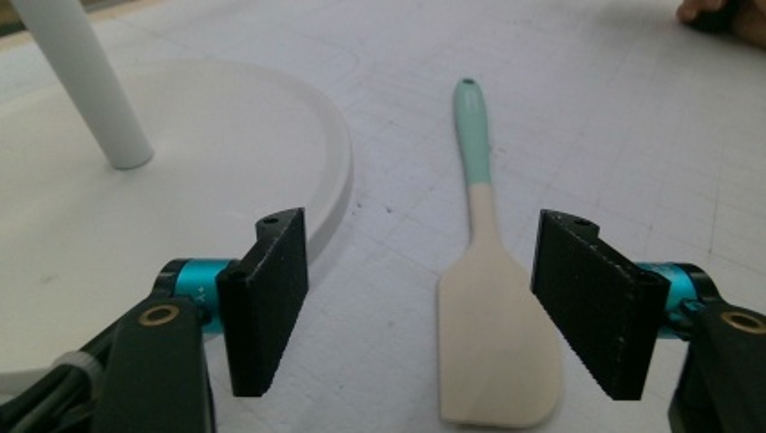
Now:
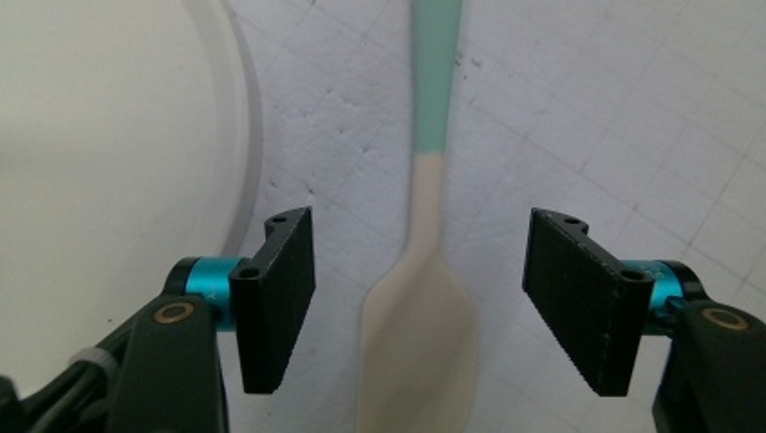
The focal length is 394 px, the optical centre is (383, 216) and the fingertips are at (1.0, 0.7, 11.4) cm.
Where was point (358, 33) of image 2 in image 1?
[421, 135]
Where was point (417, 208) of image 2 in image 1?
[476, 218]
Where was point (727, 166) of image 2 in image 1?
[708, 204]
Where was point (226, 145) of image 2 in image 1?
[332, 170]
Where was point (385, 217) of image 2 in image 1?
[450, 226]
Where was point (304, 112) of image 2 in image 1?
[384, 169]
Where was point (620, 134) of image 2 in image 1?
[617, 186]
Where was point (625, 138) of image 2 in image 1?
[622, 188]
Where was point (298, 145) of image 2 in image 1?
[380, 185]
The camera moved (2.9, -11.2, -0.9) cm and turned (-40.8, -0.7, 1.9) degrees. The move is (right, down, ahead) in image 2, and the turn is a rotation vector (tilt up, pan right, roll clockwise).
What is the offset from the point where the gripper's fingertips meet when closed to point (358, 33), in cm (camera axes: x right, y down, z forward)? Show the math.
Match in image 1: (421, 135)
Lens distortion: small
Without the rotation = (421, 135) rotated by (40.8, 0.7, -1.9) degrees = (440, -299)
Parallax in y = -299 − 33 = -332 px
Pixels from centre = -299 − 216 = -515 px
Depth = (focal length × move down − pixels from centre × move ahead) / parallax = (394 × (-11.2) − (-515) × (-0.9)) / (-332) = (-4412.8 − 463.5) / (-332) = -4876.3 / (-332) = 14.7 cm
Right of the camera = (x − centre x) × depth / focal length = (358 − 383) × 14.7 / 394 = -0.9 cm
Down from the camera = (y − centre y) × depth / focal length = (33 − 216) × 14.7 / 394 = -6.8 cm
Offset = (right, down, depth) − fingertips = (-0.9, -6.8, 14.7) − (1.0, 0.7, 11.4) = (-1.9, -7.5, 3.3) cm
Would the fingertips close on that exact spot? no
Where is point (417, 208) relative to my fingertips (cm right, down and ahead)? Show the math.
Match in image 1: (476, 218)
Lens distortion: small
Without the rotation = (476, 218) rotated by (40.8, 0.7, -1.9) degrees = (506, -126)
Parallax in y = -126 − 208 = -334 px
Pixels from centre = -126 − 216 = -342 px
Depth = (focal length × move down − pixels from centre × move ahead) / parallax = (394 × (-11.2) − (-342) × (-0.9)) / (-334) = (-4412.8 − 307.8) / (-334) = -4720.6 / (-334) = 14.1 cm
Right of the camera = (x − centre x) × depth / focal length = (417 − 383) × 14.1 / 394 = 1.2 cm
Down from the camera = (y − centre y) × depth / focal length = (208 − 216) × 14.1 / 394 = -0.3 cm
Offset = (right, down, depth) − fingertips = (1.2, -0.3, 14.1) − (1.0, 0.7, 11.4) = (0.2, -1.0, 2.7) cm
Would the fingertips close on that exact spot? no
